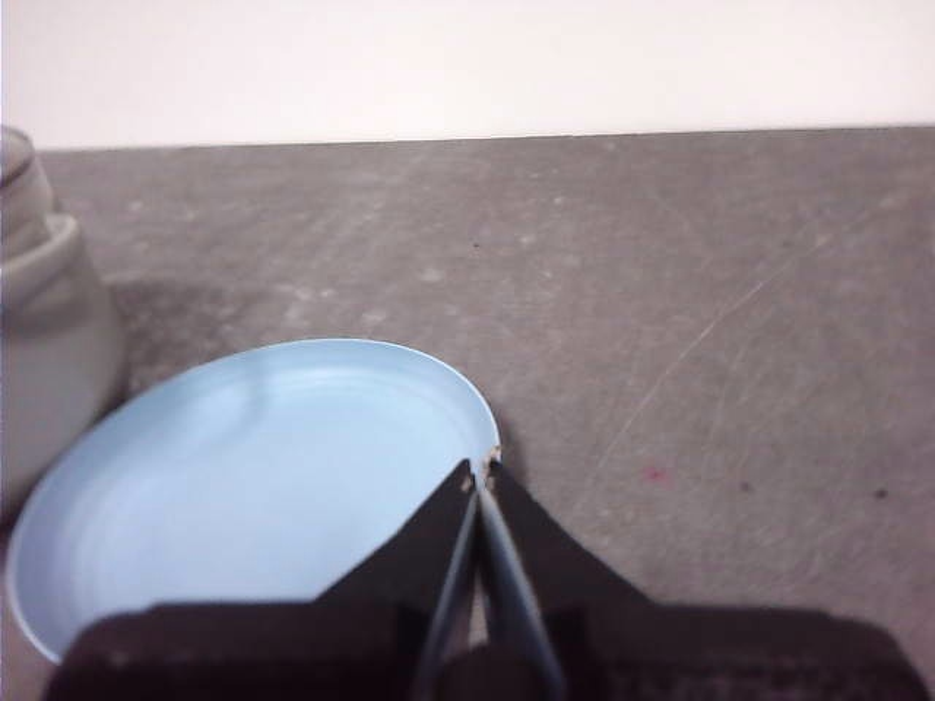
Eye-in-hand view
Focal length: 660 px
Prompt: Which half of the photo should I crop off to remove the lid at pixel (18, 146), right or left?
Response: left

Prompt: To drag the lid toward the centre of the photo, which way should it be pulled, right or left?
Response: right

